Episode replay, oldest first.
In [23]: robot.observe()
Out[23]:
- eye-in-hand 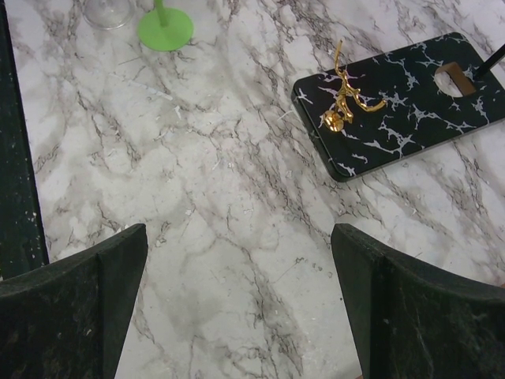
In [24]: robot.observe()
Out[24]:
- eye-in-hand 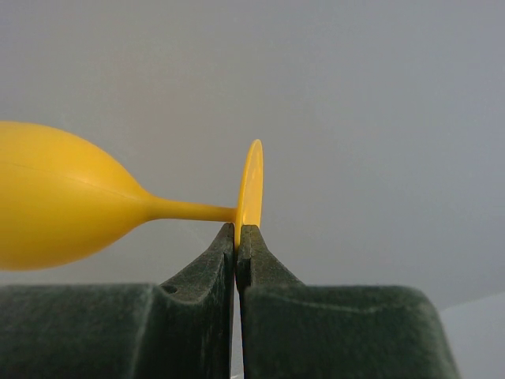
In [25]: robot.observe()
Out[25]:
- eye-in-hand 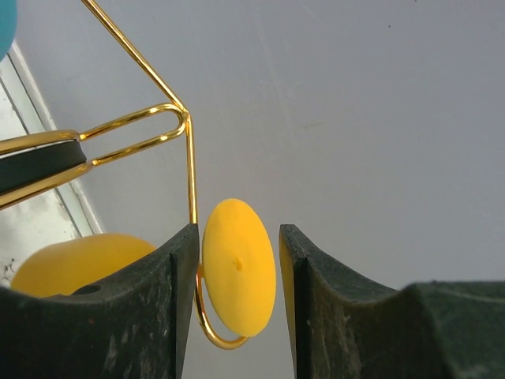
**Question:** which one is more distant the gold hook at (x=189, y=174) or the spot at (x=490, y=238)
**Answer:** The spot at (x=490, y=238).

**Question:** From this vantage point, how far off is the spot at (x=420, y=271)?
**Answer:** Approx. 30.7 centimetres.

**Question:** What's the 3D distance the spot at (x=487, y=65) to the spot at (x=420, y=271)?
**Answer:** Approx. 19.0 centimetres.

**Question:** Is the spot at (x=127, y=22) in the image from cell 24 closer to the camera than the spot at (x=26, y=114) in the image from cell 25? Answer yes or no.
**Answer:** Yes.

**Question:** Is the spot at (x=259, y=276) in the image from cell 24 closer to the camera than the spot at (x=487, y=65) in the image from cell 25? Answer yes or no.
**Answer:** Yes.

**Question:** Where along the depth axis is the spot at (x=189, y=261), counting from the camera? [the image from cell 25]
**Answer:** Approx. 12.1 centimetres.

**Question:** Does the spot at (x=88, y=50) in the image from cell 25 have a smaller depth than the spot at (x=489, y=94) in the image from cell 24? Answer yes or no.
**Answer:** No.

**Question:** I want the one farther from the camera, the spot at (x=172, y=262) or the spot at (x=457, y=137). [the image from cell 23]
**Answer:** The spot at (x=457, y=137).

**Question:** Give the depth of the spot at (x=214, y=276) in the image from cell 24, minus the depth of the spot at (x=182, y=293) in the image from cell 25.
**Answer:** -2.5 centimetres.

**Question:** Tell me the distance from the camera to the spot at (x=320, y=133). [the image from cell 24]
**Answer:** Approx. 27.3 centimetres.

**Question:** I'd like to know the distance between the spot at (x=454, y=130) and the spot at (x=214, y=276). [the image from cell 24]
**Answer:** Approx. 27.8 centimetres.

